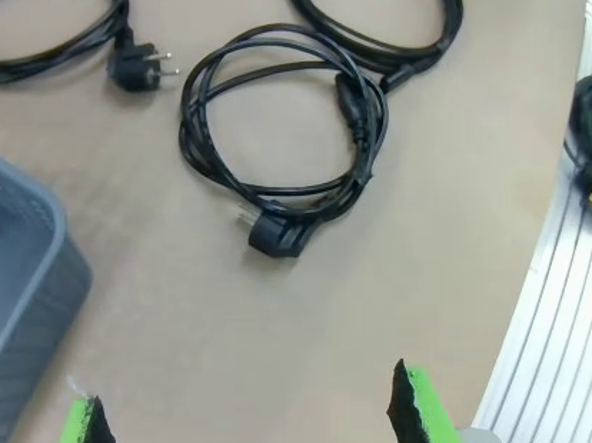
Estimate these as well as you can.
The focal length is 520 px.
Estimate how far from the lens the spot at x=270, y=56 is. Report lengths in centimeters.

about 42.0 centimeters

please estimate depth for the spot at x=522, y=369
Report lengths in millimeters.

about 541 millimeters

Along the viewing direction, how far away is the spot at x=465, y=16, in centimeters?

about 47.5 centimeters

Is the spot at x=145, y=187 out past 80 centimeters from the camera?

no

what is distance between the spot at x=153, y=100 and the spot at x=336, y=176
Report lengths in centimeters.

about 15.5 centimeters

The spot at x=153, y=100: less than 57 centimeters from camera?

yes

